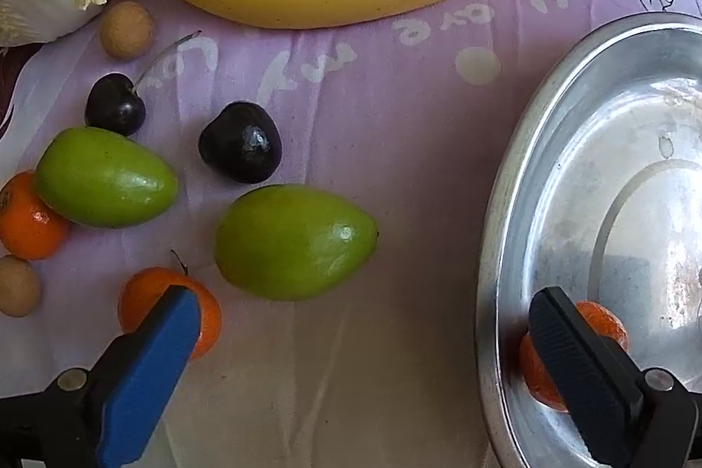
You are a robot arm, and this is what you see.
Input: So if the cartoon-printed cloth at pixel x=319, y=457 were to go to where the steel bowl at pixel x=661, y=154 is, what's that move in the camera's left/right, up/down and forward/back?
Output: Right: 0.155 metres, up: 0.116 metres and forward: 0.028 metres.
Input: Moving the steel bowl at pixel x=661, y=154 horizontally to reach the dark cherry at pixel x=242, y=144: right or left?
Output: Left.
Input: In image coordinates, must the dark cherry move up or down to reach the cartoon-printed cloth at pixel x=319, y=457?
Output: Down.
Input: width of the dark cherry less than 0.055 metres?
Output: Yes.
